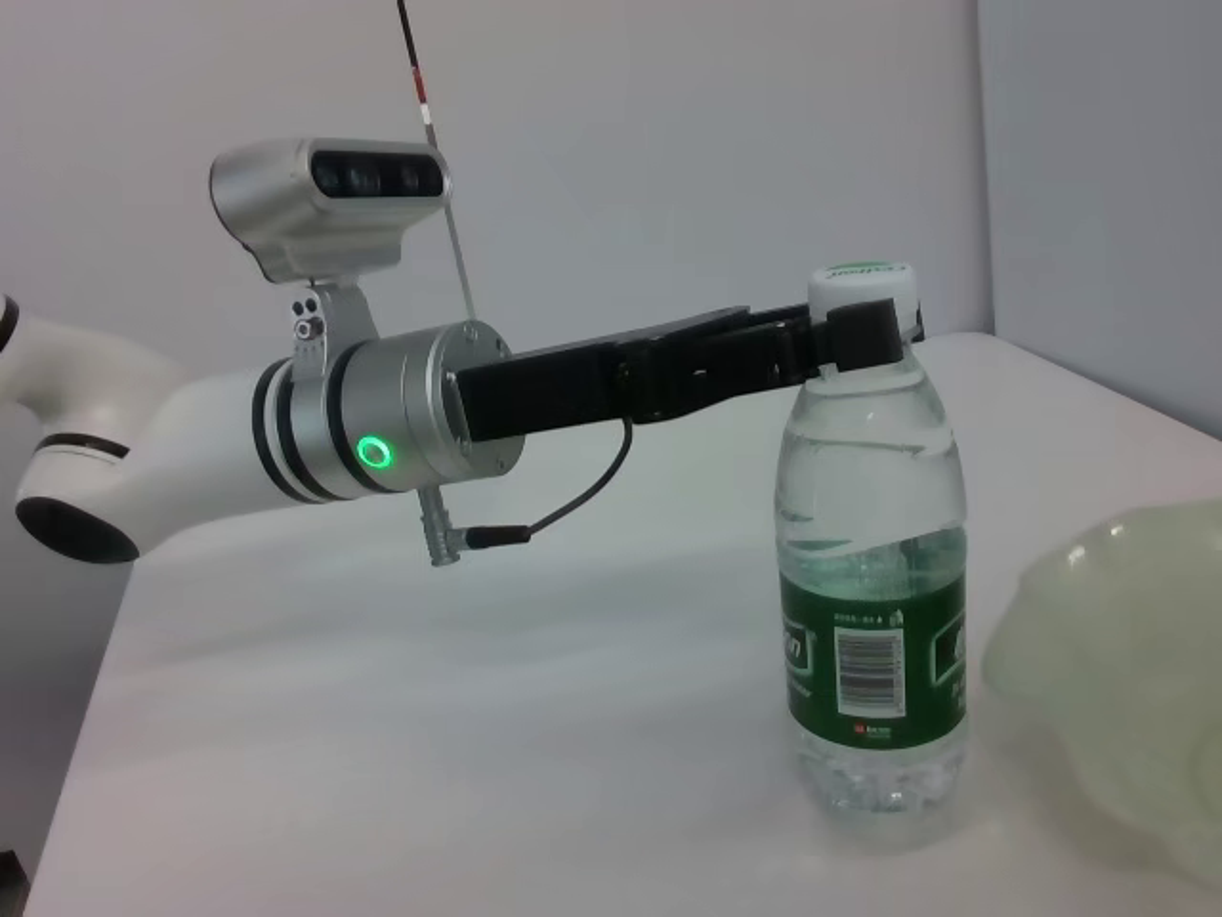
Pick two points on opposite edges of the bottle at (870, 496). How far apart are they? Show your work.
Physical span: about 18.6 cm
Opposite edges: (870, 262), (870, 820)
Apparent span = 820 - 262 = 558 px
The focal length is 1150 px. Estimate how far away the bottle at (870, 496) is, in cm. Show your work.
Depth = focal length * physical span / apparent span = 1150 * 18.6 / 558 = 38.3 cm
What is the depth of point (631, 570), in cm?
59.2
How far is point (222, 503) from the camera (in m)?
0.437
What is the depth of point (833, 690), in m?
0.373
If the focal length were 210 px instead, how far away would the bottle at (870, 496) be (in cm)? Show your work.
Depth = focal length * physical span / apparent span = 210 * 18.6 / 558 = 7.0 cm
